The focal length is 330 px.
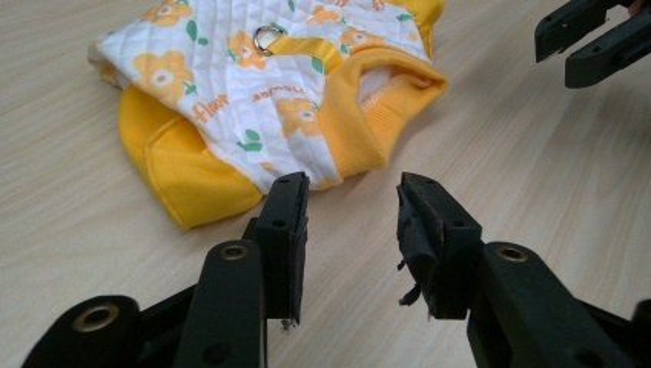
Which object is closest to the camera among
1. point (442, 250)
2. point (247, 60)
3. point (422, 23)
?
point (442, 250)

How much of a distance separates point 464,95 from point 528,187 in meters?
0.084

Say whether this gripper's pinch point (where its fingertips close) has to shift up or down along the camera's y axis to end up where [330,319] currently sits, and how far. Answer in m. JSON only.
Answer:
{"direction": "down", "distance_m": 0.051}

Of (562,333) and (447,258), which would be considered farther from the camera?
(447,258)

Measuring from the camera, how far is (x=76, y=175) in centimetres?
16.3

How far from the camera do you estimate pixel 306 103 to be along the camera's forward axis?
172 millimetres

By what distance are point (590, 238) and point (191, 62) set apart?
243 millimetres

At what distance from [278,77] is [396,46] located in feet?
0.279

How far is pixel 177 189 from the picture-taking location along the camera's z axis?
0.141 m

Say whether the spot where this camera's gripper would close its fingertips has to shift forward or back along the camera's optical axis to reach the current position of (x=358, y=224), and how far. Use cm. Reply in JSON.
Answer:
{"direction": "forward", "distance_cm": 5.9}

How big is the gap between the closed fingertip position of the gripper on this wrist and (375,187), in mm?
76

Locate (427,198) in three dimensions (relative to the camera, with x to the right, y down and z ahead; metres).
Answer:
(0.027, 0.004, 0.088)

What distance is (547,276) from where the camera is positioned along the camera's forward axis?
6.3 centimetres

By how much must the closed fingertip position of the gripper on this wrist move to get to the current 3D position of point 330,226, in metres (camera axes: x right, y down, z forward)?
(-0.007, 0.014, 0.056)

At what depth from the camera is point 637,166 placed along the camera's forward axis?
0.768 feet

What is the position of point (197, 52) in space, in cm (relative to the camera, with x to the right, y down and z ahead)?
(-6.9, -7.0, 17.7)

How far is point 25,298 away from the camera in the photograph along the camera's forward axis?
0.429ft

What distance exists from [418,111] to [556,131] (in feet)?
0.374

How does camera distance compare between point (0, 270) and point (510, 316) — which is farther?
point (0, 270)

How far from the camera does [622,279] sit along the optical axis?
178 mm

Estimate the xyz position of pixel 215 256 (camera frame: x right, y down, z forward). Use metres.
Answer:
(-0.022, 0.015, 0.068)

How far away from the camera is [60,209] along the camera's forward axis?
153 mm

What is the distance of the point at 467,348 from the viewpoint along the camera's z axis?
145 mm

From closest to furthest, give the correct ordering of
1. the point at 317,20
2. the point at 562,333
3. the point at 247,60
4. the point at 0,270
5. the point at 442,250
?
the point at 562,333 → the point at 442,250 → the point at 0,270 → the point at 247,60 → the point at 317,20

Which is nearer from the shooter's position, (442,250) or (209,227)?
(442,250)

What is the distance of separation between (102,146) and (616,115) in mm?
365

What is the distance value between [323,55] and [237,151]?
81 millimetres
